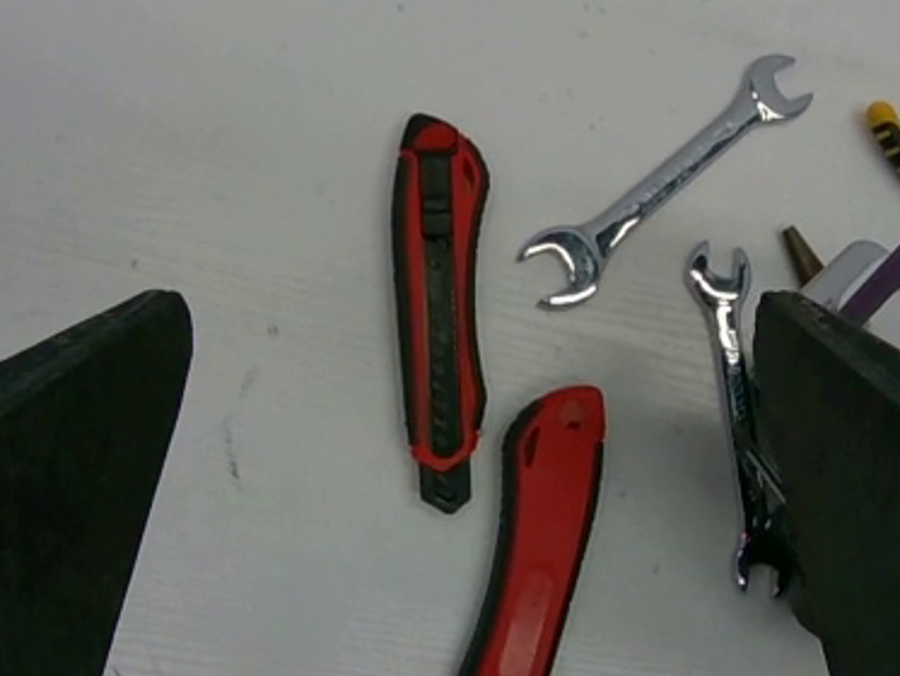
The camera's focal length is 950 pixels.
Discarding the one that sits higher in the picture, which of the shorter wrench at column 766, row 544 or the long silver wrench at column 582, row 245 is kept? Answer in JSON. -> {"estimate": "the shorter wrench"}
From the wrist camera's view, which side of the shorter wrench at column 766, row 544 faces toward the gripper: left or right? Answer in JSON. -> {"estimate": "left"}
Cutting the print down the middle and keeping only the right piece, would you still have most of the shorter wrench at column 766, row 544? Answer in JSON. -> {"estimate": "yes"}
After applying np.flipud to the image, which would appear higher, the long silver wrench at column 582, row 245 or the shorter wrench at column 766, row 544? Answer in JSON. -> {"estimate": "the shorter wrench"}
